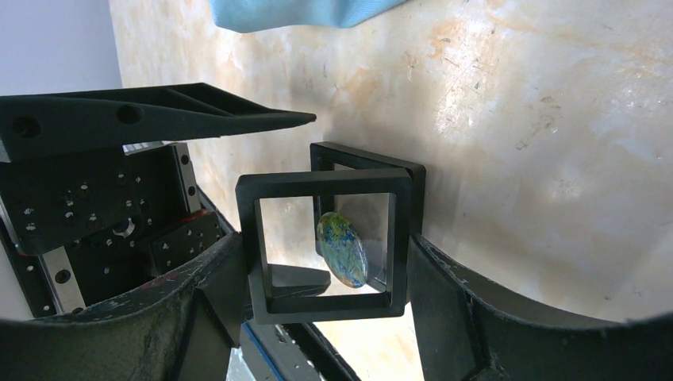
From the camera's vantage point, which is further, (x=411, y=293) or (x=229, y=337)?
(x=411, y=293)

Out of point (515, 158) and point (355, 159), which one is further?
point (355, 159)

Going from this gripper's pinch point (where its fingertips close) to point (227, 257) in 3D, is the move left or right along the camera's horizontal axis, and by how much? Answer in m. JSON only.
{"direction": "left", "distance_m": 0.031}

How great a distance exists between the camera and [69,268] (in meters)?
0.152

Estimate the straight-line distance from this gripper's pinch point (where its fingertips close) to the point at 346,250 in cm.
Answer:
3.2

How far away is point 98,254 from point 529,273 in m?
0.195

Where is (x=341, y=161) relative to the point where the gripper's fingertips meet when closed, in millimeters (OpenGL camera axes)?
(6, 36, -25)

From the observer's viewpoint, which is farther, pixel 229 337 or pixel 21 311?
pixel 21 311

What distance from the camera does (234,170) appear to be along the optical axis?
304 mm

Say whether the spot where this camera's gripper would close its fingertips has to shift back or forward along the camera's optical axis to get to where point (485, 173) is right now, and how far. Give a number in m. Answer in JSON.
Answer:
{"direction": "back", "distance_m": 0.020}

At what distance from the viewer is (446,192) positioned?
0.143 metres

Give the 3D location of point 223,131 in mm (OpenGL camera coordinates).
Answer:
(-51, 28, -155)

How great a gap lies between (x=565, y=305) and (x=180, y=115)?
0.165 meters

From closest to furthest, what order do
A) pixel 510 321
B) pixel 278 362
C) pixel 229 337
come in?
1. pixel 510 321
2. pixel 229 337
3. pixel 278 362

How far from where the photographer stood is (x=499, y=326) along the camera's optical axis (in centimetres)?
6.3

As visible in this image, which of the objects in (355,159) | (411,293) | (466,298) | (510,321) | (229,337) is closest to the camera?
(510,321)

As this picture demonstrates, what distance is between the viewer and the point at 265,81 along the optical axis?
9.09 inches

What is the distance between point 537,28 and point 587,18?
0.042 feet

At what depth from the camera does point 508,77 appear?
0.115 meters

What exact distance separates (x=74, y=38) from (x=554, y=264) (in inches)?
28.31

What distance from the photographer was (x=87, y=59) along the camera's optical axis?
1.892 feet

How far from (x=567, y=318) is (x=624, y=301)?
0.200 feet

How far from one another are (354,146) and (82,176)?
126 mm

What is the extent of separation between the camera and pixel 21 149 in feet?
0.388

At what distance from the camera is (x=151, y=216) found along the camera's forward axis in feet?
0.638

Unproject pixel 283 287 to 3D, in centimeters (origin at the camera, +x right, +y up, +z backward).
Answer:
(-2.5, -4.5, -16.1)

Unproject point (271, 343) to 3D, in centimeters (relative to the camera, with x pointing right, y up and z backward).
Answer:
(-6.1, -14.2, -32.2)
